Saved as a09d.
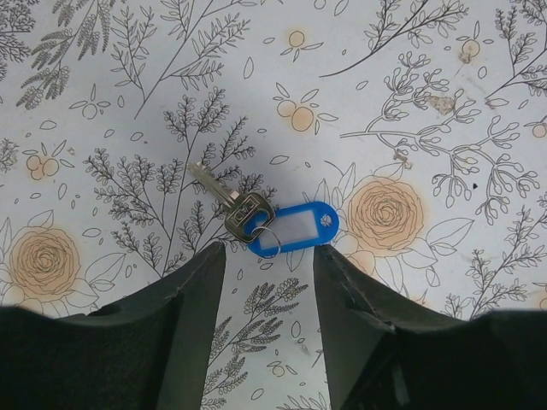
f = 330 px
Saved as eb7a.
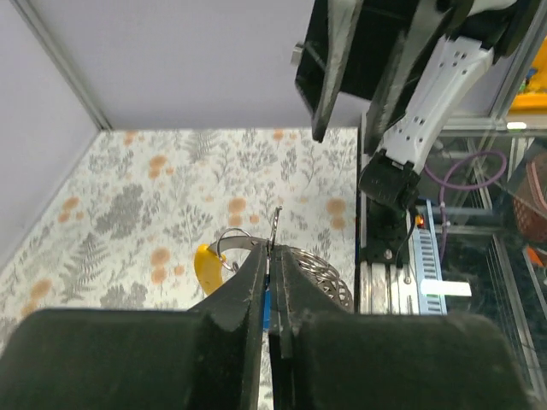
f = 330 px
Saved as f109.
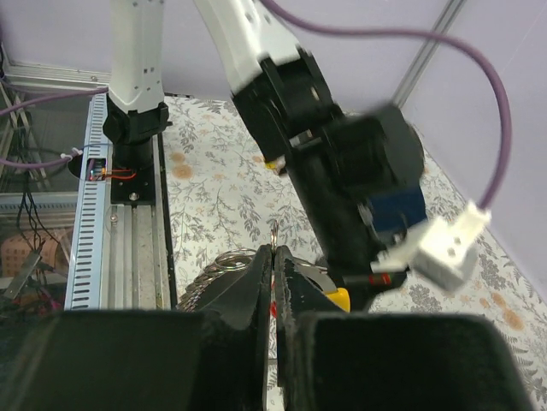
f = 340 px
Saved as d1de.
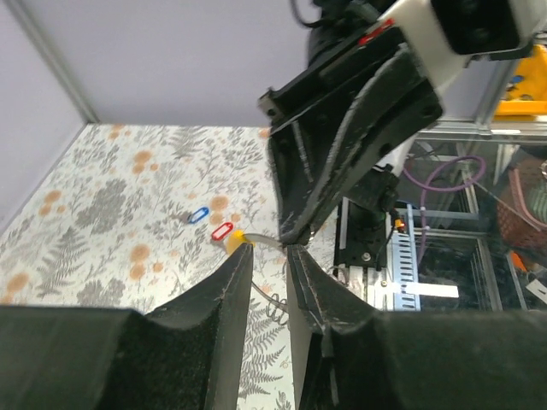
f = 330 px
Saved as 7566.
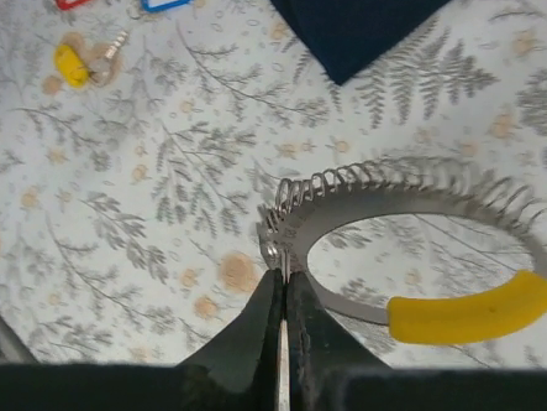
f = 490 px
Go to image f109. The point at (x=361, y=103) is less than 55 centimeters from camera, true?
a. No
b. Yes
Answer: a. No
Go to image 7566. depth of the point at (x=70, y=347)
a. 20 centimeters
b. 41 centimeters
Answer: b. 41 centimeters
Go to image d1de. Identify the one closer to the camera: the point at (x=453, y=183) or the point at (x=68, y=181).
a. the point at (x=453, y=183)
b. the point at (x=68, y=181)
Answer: a. the point at (x=453, y=183)
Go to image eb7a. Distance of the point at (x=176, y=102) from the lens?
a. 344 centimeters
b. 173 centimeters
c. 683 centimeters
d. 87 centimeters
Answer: d. 87 centimeters
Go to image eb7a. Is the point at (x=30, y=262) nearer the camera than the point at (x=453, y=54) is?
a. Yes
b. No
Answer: b. No
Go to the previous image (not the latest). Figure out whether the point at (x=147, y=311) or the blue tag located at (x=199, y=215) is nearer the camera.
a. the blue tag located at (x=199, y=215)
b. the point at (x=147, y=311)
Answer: b. the point at (x=147, y=311)
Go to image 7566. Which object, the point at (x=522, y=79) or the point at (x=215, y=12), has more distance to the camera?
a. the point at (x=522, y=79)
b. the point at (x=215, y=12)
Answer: b. the point at (x=215, y=12)
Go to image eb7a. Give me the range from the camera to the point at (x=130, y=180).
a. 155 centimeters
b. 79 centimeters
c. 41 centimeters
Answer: b. 79 centimeters
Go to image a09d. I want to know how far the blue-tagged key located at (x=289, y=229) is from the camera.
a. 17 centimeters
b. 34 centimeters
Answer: a. 17 centimeters
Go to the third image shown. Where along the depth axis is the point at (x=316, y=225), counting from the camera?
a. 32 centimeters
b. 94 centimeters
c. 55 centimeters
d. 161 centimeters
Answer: a. 32 centimeters
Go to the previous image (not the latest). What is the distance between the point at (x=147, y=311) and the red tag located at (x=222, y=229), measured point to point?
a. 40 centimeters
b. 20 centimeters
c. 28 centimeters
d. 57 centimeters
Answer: b. 20 centimeters
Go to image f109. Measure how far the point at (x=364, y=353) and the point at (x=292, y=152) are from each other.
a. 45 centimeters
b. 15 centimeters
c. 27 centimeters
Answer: c. 27 centimeters
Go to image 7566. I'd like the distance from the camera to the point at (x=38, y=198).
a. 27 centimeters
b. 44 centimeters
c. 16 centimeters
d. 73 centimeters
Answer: b. 44 centimeters
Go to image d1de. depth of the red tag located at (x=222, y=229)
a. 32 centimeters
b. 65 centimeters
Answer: b. 65 centimeters
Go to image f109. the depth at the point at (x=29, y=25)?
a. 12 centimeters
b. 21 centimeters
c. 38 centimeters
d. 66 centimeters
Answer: d. 66 centimeters
